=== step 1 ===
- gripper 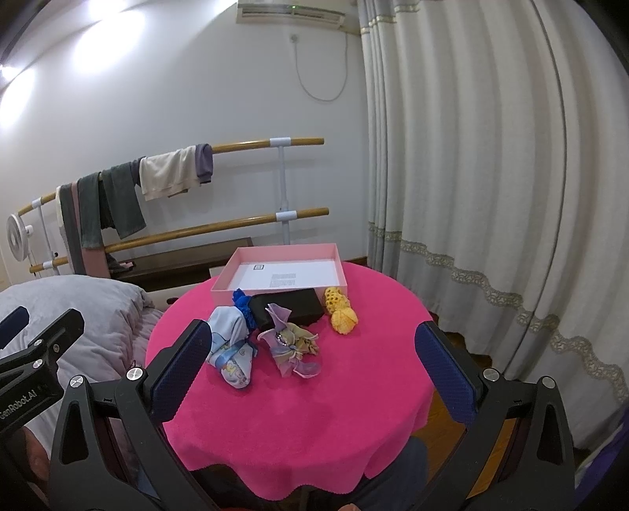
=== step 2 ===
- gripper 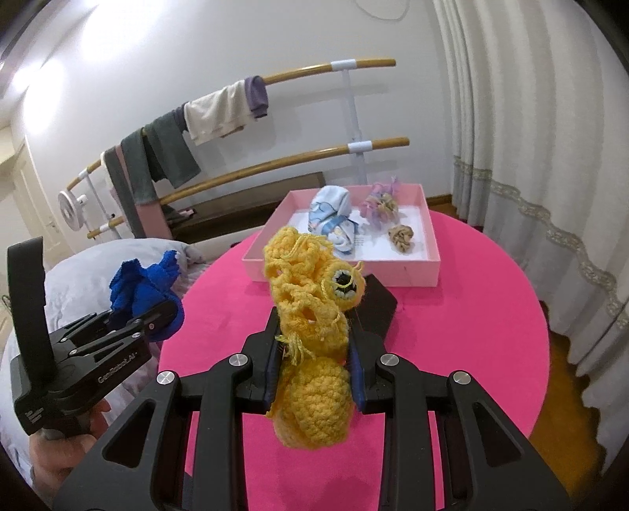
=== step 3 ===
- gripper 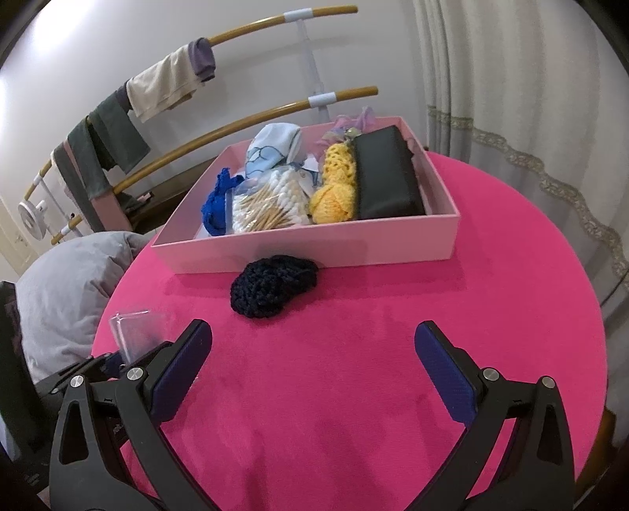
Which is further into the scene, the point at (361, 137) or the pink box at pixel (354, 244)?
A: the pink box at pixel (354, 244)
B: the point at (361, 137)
B: the point at (361, 137)

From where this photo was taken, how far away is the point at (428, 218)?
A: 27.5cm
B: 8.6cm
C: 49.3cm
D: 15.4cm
D: 15.4cm

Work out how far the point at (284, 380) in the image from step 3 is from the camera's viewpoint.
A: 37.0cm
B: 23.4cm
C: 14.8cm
C: 14.8cm

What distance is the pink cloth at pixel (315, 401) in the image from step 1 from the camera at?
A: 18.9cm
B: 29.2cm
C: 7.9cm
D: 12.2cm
B: 29.2cm

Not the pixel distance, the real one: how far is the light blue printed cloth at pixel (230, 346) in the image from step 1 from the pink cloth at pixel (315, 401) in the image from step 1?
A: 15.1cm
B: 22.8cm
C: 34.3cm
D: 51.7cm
A: 15.1cm

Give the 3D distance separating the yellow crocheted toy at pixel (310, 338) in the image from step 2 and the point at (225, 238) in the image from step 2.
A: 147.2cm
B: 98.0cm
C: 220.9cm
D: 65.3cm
A: 147.2cm

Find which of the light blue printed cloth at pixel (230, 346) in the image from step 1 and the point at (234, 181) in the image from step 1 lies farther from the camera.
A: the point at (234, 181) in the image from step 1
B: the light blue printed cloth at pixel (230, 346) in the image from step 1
A: the point at (234, 181) in the image from step 1

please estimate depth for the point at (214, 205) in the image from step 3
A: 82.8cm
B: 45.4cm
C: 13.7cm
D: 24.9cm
D: 24.9cm

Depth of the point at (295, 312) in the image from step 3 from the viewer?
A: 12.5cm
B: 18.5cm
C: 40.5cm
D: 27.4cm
B: 18.5cm

